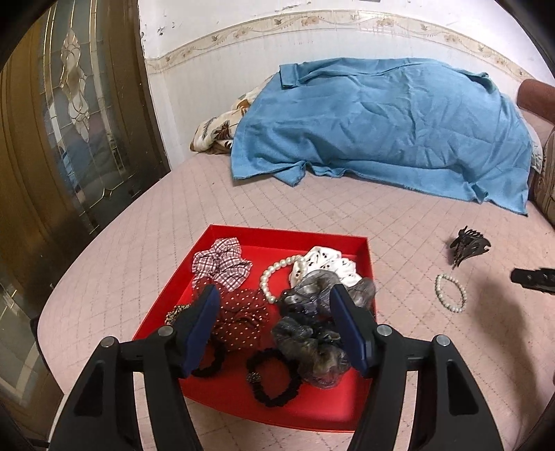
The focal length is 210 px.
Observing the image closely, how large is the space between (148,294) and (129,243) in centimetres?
17.6

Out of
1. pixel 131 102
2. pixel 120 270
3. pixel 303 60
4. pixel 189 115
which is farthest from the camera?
pixel 189 115

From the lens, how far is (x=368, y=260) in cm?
24.1

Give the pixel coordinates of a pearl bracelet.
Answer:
(274, 278)

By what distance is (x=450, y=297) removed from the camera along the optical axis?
20.7 cm

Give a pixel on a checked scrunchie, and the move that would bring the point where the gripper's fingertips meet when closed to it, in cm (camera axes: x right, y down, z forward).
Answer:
(222,264), offset (-6.7, 0.5, 13.1)

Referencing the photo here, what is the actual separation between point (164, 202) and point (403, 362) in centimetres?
56.9

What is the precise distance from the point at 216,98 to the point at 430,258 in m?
1.019

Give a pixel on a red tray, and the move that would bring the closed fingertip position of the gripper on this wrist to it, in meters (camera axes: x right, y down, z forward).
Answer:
[287,236], offset (0.017, -0.029, 0.170)

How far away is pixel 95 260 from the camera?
341mm

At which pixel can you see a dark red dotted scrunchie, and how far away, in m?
(242, 315), 0.200 m

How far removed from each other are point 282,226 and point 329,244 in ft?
0.335

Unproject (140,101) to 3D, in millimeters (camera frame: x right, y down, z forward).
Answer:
(-675, -657, 755)

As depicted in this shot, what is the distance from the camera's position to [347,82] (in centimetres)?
53.1

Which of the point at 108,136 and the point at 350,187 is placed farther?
the point at 108,136

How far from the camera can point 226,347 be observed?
0.572 feet

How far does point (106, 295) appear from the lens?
26.0cm

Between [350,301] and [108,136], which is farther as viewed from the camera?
[108,136]

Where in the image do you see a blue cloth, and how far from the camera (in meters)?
[382, 128], 0.433 meters

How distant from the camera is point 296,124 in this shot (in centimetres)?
50.7

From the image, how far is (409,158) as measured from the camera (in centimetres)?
44.3

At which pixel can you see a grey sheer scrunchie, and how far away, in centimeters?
[312, 333], 16.8 centimeters

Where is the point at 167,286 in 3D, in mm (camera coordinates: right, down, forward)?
(-130, 65, 227)
